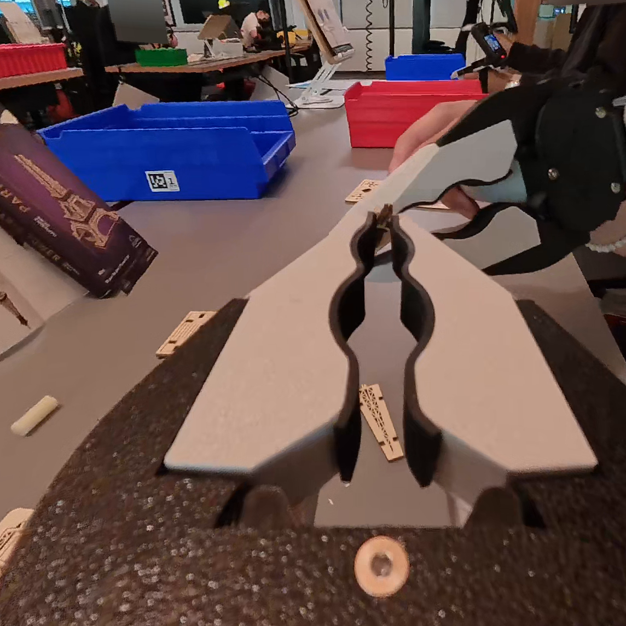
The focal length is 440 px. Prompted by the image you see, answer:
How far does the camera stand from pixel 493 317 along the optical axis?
88 millimetres

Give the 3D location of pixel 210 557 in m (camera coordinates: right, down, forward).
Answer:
(-0.011, 0.027, 0.057)

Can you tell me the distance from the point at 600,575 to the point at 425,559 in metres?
0.020

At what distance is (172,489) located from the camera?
0.225 ft

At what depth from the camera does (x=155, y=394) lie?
0.083 meters

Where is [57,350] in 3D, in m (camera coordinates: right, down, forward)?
(-0.196, 0.025, 0.391)

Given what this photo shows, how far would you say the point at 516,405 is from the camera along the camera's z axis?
7.1 centimetres

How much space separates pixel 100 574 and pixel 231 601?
1.8 centimetres

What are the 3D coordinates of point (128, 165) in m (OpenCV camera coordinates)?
(-0.246, -0.206, 0.632)

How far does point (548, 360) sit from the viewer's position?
0.077 meters

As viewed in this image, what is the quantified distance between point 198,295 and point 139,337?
6.6 centimetres

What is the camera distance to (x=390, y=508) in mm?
238

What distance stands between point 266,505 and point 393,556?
1.8cm

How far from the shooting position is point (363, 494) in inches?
9.72

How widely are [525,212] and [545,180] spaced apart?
0.019 m

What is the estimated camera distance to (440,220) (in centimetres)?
52.4

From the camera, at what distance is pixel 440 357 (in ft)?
0.267
